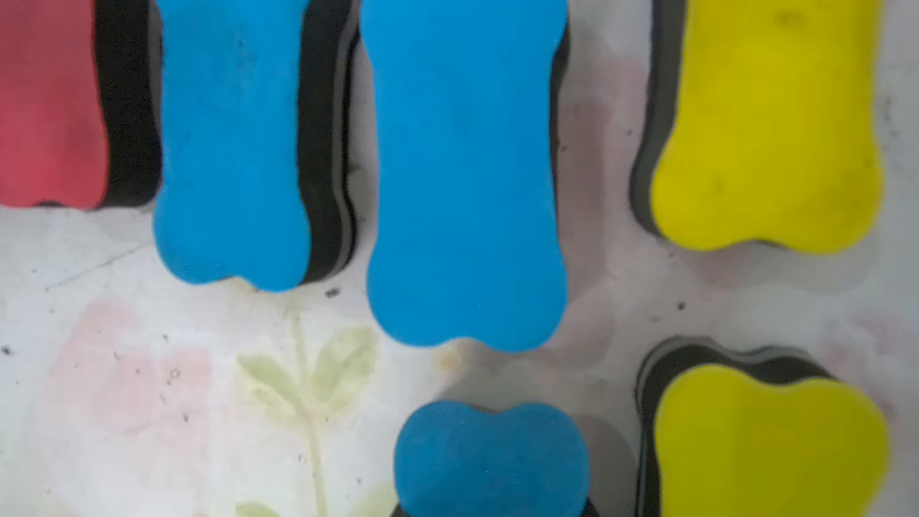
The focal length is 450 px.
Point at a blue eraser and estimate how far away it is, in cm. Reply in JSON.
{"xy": [464, 16], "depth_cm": 8.1}
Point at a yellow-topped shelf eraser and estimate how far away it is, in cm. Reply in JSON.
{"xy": [774, 458], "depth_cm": 8.1}
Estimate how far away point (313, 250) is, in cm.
9.1
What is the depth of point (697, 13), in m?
0.07
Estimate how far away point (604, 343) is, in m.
0.10
